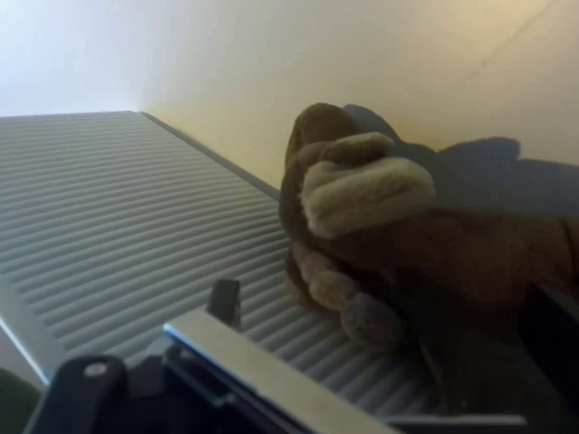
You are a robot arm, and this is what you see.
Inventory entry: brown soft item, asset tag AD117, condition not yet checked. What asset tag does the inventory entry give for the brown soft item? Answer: The asset tag given is AD117.
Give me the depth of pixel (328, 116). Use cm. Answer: I'd estimate 22.2cm.
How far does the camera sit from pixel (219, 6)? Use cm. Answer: 28.7cm, roughly.
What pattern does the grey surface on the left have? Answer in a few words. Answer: Parallel ridges or stripes
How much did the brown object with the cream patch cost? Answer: The photo doesn't show what it cost, so I can't tell.
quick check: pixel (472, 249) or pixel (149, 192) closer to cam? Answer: Closer: pixel (472, 249)
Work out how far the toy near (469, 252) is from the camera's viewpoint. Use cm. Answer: I'd say 17.1cm.
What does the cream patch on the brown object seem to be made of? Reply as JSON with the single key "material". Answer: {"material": "fuzzy plush fabric"}
